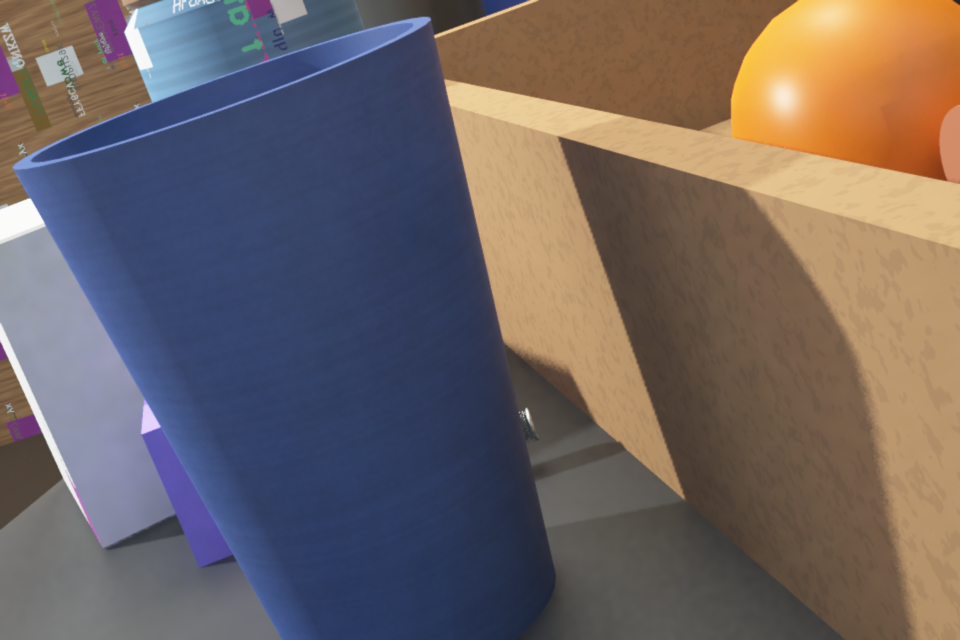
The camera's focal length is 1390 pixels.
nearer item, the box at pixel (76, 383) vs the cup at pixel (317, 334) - The cup.
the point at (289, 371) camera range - 0.214 meters.
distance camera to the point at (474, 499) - 0.233 meters.
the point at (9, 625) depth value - 0.324 meters.
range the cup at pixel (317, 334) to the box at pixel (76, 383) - 0.149 meters.
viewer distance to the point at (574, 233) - 0.275 meters.
